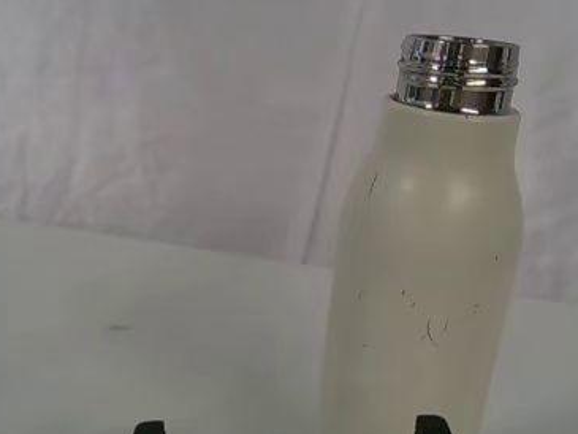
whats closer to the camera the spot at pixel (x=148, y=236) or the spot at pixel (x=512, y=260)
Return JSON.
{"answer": "spot at pixel (x=512, y=260)"}
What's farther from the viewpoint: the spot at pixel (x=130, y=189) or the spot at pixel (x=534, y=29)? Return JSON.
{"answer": "spot at pixel (x=130, y=189)"}
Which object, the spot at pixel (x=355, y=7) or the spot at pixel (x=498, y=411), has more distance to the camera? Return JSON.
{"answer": "spot at pixel (x=355, y=7)"}
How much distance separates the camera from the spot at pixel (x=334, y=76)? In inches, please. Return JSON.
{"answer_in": 22.8}
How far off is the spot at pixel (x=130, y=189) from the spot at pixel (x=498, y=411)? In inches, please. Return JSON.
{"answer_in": 16.6}
